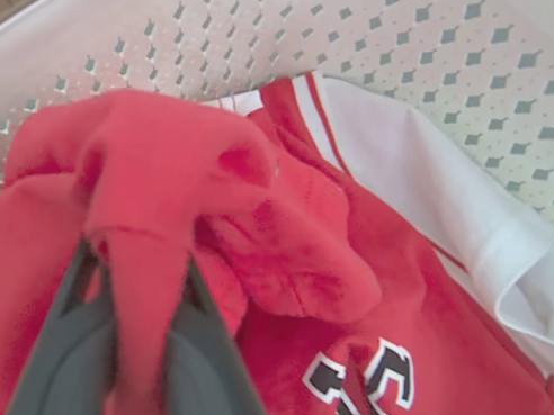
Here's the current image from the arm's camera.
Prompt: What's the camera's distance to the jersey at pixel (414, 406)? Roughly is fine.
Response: 20 cm

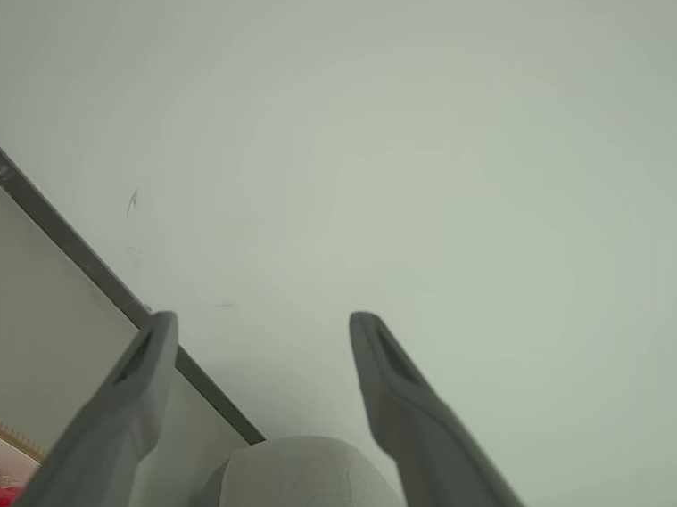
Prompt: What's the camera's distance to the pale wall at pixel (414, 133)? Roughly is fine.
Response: 76 cm

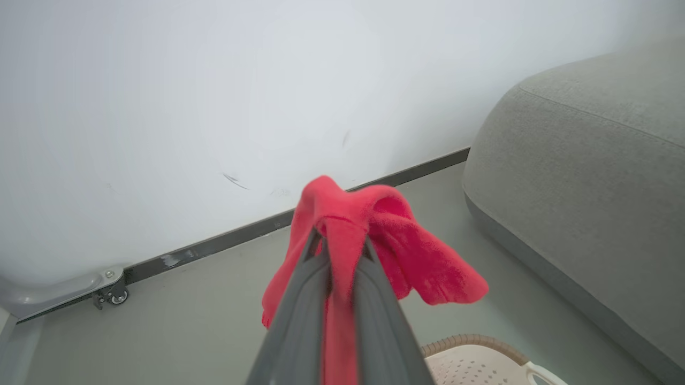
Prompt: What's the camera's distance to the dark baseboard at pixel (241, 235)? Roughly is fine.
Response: 67 cm

